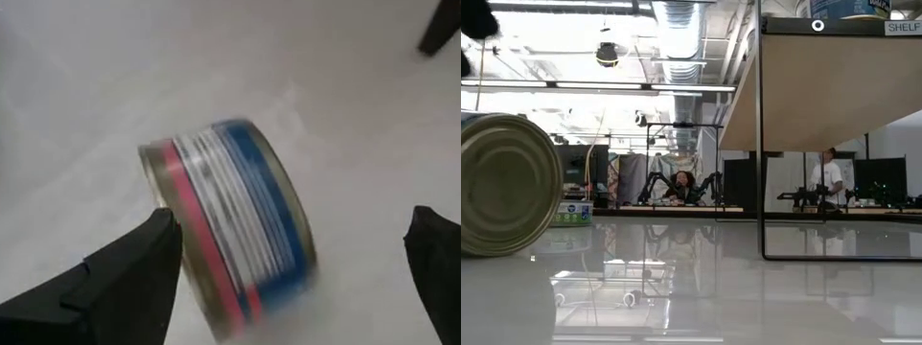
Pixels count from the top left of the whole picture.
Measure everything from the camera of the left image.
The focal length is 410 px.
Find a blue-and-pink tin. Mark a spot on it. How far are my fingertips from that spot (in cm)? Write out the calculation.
Where the fingertips would meet: at (293, 231), depth ≈ 11.0 cm
Blue-and-pink tin: at (233, 225), depth ≈ 13.3 cm
Forward = object depth - fingertip depth = 13.3 - 11.0 = 2.3 cm
Right of the fingertips ≈ -1.7 cm
Down from the fingertips ≈ 0.2 cm
Total distance = sqrt(forward^2 + right^2 + down^2) = sqrt(2.3^2 + (-1.7)^2 + 0.2^2) = 2.9 cm
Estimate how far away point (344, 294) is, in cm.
20.6
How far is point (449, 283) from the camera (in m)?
0.09
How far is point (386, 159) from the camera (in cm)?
23.2
